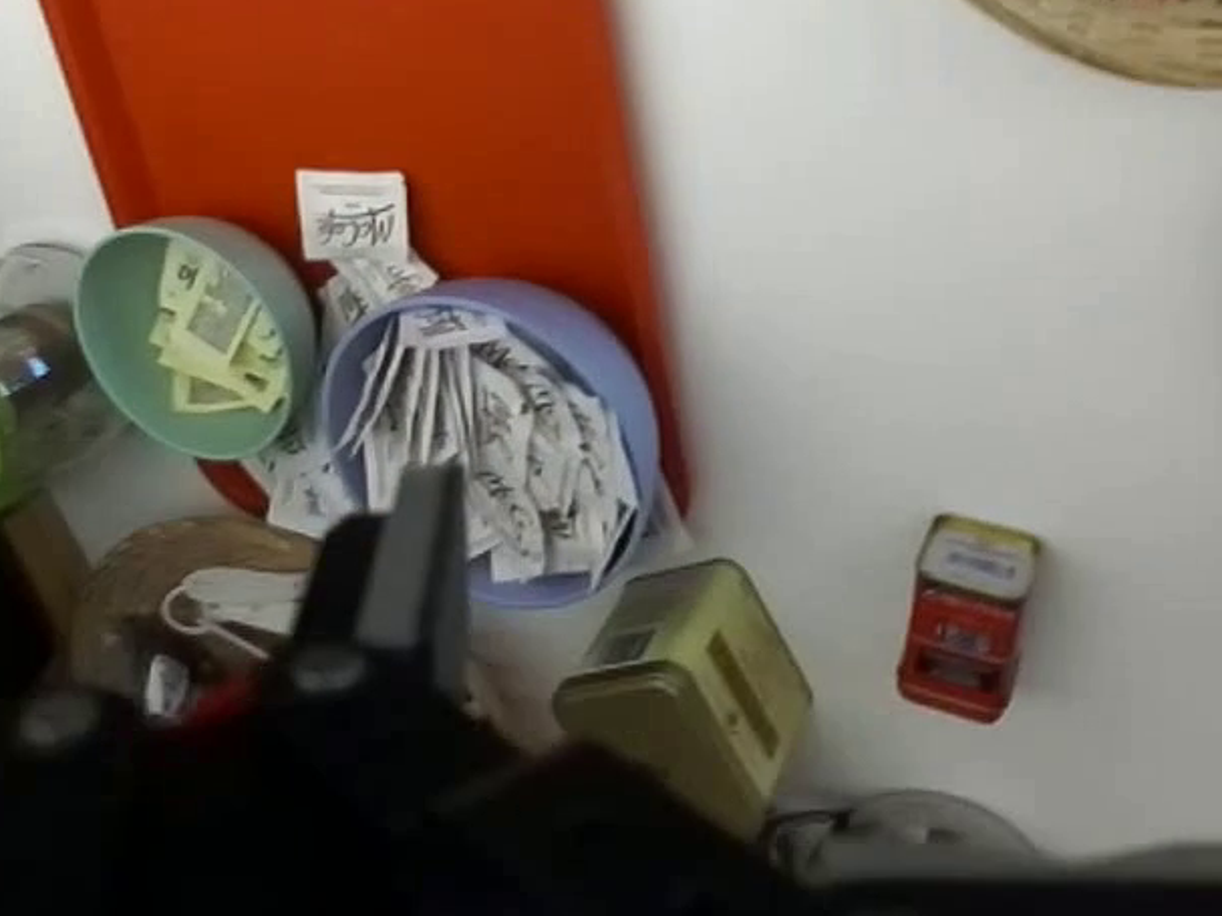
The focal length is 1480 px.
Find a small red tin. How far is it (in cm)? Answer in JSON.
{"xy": [967, 623], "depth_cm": 58.1}
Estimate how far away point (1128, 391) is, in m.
0.56
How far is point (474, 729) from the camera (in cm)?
11.0
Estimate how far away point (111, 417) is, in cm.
79.4
